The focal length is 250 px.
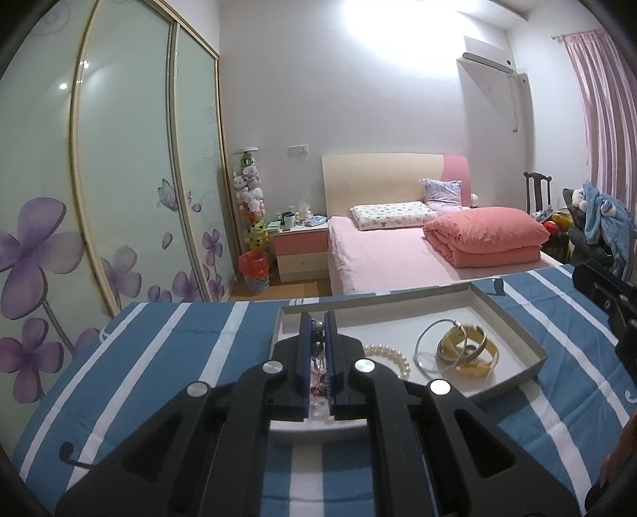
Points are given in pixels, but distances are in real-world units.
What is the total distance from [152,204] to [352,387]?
1.355 m

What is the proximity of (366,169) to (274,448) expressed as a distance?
85.12 inches

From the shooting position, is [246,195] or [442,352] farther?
[246,195]

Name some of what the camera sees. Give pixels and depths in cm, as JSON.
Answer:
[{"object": "tray", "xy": [514, 330], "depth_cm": 24.8}]

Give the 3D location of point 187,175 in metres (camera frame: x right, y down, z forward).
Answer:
(-0.859, -0.547, 1.375)

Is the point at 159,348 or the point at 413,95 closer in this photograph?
the point at 159,348

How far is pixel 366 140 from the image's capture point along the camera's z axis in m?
2.007

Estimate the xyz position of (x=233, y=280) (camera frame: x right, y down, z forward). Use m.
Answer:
(-0.762, 0.188, 2.098)

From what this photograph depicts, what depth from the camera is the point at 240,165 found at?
1.934 m

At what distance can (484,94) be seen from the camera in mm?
1751

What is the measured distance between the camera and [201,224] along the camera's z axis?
157.6cm

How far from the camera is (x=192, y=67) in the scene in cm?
122.6

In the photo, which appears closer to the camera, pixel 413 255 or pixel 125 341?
pixel 125 341

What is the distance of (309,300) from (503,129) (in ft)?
9.817

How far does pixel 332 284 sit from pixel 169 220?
1126 mm

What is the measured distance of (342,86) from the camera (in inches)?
71.58

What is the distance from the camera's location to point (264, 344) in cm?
33.1

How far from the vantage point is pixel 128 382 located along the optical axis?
24.0 centimetres
